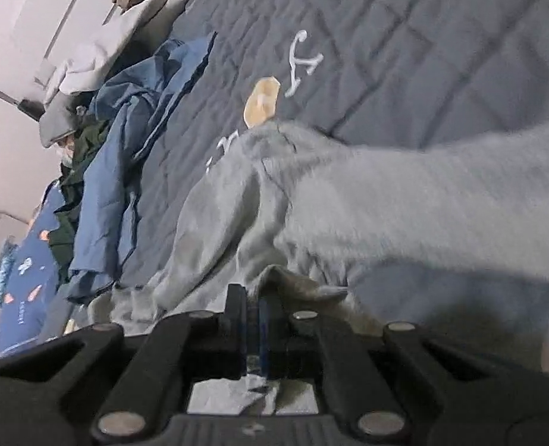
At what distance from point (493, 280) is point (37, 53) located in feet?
6.446

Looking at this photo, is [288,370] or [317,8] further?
[317,8]

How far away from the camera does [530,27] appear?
19.9 centimetres

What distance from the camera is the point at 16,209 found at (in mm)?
2303

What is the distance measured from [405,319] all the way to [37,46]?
191.7 centimetres

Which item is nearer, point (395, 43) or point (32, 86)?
point (395, 43)

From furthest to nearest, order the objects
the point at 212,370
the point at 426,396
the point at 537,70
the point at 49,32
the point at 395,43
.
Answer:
the point at 49,32 → the point at 395,43 → the point at 537,70 → the point at 212,370 → the point at 426,396

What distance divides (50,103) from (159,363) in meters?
1.157

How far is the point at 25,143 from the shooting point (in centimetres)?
200.0

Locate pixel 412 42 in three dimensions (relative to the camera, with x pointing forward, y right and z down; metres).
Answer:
(0.283, 0.098, -0.125)

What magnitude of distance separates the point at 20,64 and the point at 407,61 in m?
1.957

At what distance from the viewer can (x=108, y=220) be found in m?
0.604

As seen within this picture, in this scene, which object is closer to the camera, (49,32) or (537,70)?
(537,70)

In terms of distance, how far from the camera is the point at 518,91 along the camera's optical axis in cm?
19.9

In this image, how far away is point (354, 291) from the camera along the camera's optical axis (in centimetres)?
25.3

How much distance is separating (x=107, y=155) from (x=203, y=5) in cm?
40.8

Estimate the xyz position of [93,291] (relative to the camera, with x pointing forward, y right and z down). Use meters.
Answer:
(0.606, -0.262, 0.104)

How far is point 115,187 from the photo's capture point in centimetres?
62.8

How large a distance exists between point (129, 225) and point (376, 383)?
567 millimetres

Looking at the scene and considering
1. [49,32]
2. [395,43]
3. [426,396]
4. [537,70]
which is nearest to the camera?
[426,396]

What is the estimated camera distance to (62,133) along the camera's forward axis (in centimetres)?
101.2

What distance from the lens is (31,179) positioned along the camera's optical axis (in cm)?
217.2

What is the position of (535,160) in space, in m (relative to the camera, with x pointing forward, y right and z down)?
(0.160, 0.109, -0.024)
